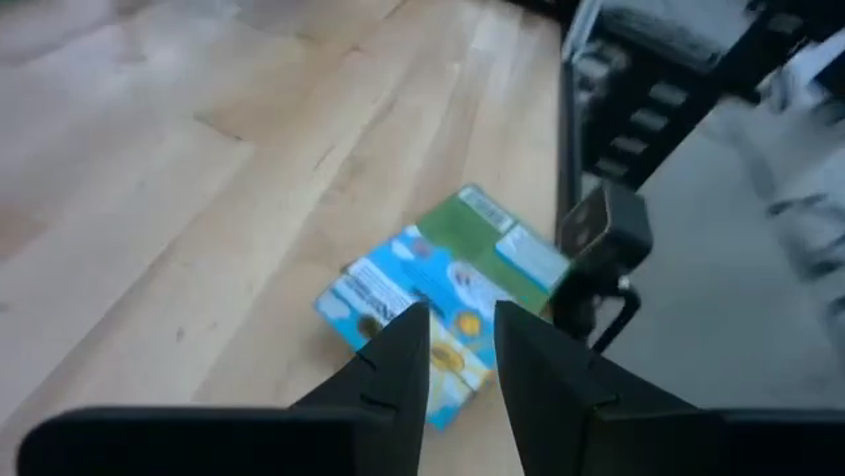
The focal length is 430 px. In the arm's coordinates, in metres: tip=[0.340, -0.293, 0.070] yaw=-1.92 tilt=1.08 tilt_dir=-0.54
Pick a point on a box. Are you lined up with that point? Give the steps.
Box: at (465, 259)
Where the gripper would land, going straight down: (378, 422)
Gap right in the picture ≈ 0.030 m
Gap up in the picture ≈ 0.069 m
Picture right, in the arm's axes = (cos(yaw), sin(yaw)) = (cos(-1.92), sin(-1.92)) = (-0.342, -0.940)
Picture up, in the arm's axes = (-sin(yaw), cos(yaw)) = (0.940, -0.342)
Move = gap right × picture right + gap up × picture up = 0.030 × (-0.342, -0.940) + 0.069 × (0.940, -0.342) = (0.055, -0.052) m
New position = tip + move = (0.340, -0.293) + (0.055, -0.052) = (0.395, -0.345) m
Length of the move = √(0.055² + (-0.052)²) = 0.076 m
Lined up (within 0.02 m)? 0.076 ≥ 0.02, so no
